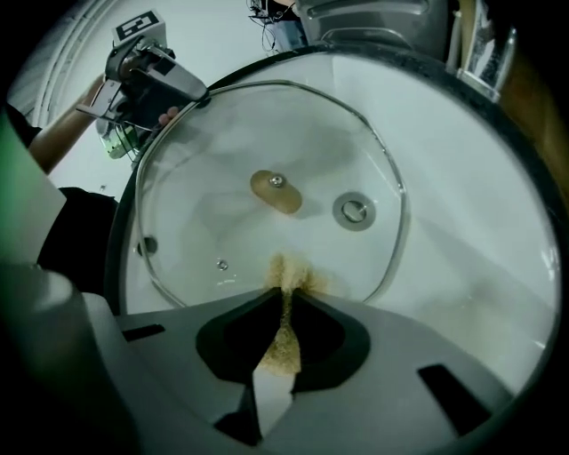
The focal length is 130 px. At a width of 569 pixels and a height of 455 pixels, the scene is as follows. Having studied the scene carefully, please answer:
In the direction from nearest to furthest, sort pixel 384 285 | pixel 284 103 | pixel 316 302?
pixel 316 302 < pixel 384 285 < pixel 284 103

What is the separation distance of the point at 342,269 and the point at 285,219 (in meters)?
0.096

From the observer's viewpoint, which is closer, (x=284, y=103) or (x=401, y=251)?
(x=401, y=251)

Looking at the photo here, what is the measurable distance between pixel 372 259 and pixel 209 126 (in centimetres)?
32.5

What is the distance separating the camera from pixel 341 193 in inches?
7.15

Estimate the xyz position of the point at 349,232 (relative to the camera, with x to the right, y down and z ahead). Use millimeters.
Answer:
(82, 9, 165)

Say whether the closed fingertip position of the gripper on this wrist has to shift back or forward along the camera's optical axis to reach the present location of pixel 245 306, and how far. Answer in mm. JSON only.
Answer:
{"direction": "back", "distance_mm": 36}

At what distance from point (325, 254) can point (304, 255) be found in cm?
2.7

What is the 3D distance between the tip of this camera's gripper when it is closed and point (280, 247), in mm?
69

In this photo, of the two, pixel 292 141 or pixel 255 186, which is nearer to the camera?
pixel 255 186

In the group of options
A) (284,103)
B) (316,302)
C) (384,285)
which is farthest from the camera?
(284,103)

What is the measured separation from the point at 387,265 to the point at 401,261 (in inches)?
0.76

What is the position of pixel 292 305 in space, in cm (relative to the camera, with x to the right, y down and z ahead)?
(0.4, 6.2, 9.6)

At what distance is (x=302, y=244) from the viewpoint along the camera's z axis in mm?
169

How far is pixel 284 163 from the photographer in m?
0.200

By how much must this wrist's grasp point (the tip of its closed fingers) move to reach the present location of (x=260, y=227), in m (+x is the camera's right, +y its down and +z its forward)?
(-0.028, -0.051, 0.074)

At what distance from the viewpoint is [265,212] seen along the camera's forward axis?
185mm

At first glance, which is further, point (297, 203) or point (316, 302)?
point (297, 203)

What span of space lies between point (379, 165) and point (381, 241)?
0.109 meters

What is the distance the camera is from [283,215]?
0.598ft

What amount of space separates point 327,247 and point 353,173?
0.117m

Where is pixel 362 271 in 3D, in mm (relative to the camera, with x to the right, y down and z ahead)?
(90, 55, 144)

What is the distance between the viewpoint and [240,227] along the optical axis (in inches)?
7.19

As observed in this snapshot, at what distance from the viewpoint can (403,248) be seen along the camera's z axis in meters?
0.135

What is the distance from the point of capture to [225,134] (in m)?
0.195

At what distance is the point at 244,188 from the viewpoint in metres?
0.195

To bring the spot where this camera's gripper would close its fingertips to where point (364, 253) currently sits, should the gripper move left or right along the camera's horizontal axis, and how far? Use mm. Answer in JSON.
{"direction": "right", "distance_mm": 102}
